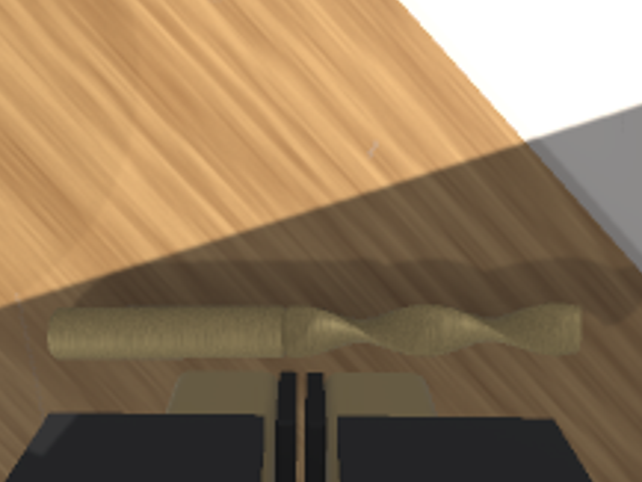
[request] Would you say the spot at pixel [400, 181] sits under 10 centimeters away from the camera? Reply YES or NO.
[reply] NO.
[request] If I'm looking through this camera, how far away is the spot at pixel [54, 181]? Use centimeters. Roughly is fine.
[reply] 21 centimeters.
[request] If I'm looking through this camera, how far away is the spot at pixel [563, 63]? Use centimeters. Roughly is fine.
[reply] 20 centimeters.
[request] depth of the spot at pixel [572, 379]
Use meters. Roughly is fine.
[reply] 0.22 meters.
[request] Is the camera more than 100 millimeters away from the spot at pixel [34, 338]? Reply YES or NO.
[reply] YES.
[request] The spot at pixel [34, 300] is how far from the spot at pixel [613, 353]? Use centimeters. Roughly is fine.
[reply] 11 centimeters.
